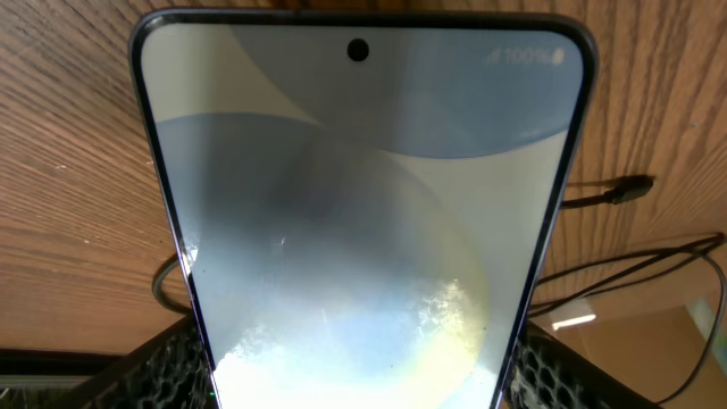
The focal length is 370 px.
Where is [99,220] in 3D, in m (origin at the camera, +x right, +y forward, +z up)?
(-0.110, 0.152, -0.007)

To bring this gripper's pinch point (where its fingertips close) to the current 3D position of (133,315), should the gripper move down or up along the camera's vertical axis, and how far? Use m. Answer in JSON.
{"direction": "down", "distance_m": 0.046}

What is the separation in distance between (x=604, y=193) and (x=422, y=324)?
16.7cm

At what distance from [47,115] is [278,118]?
8.5 cm

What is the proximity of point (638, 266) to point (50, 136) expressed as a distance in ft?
1.330

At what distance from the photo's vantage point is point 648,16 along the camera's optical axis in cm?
10.5

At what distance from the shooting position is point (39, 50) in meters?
0.086

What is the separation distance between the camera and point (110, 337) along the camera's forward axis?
0.303m

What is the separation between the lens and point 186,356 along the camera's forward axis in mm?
80

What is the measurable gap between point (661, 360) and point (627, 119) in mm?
879

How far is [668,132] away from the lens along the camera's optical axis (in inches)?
6.35

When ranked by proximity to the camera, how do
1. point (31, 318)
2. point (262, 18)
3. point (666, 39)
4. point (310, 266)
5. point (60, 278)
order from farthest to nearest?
point (31, 318) → point (60, 278) → point (666, 39) → point (310, 266) → point (262, 18)

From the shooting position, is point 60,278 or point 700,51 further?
point 60,278

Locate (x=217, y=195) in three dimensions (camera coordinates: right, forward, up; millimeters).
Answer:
(-27, 69, 2)

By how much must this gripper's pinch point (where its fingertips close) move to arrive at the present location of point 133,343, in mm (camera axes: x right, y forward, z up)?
(-209, 236, -92)

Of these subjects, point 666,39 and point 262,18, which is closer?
point 262,18

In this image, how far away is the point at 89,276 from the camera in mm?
196

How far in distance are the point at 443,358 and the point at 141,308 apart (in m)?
0.241

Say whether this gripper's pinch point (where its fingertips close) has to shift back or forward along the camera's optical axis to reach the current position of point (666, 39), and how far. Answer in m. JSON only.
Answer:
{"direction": "forward", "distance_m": 0.018}

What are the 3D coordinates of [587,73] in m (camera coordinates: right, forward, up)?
(0.036, 0.059, 0.021)

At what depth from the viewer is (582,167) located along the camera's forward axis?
176 millimetres

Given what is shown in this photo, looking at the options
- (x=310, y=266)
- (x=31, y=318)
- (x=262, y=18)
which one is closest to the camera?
(x=262, y=18)

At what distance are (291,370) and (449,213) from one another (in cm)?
5.6

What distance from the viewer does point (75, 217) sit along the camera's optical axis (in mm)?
147

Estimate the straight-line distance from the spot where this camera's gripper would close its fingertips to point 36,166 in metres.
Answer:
0.118

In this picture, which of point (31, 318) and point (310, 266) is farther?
point (31, 318)

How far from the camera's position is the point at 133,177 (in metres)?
0.131
